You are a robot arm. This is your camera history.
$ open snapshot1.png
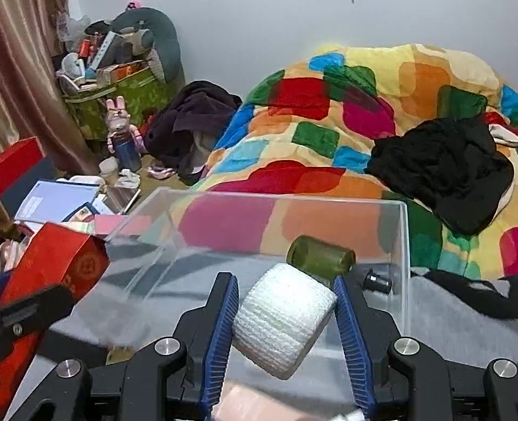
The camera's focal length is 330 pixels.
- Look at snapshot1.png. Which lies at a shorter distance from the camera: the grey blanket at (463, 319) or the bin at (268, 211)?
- The grey blanket.
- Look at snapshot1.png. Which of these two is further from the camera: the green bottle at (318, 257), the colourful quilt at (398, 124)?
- The colourful quilt.
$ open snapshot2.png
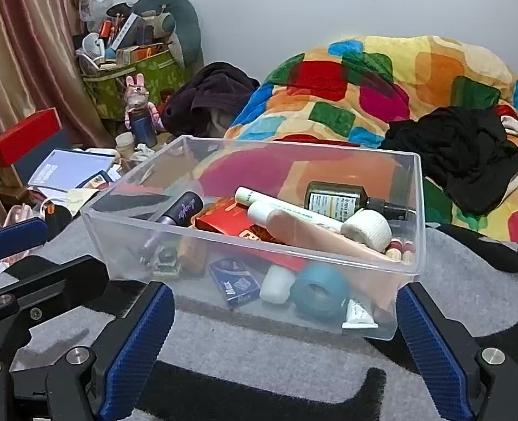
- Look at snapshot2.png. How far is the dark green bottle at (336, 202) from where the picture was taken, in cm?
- 29.3 cm.
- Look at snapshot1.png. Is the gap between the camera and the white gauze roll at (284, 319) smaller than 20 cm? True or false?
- True.
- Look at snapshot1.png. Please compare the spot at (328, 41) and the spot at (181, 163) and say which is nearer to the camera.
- The spot at (181, 163).
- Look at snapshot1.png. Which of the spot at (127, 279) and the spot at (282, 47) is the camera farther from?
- The spot at (282, 47).
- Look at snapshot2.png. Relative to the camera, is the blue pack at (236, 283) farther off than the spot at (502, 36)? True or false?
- False.
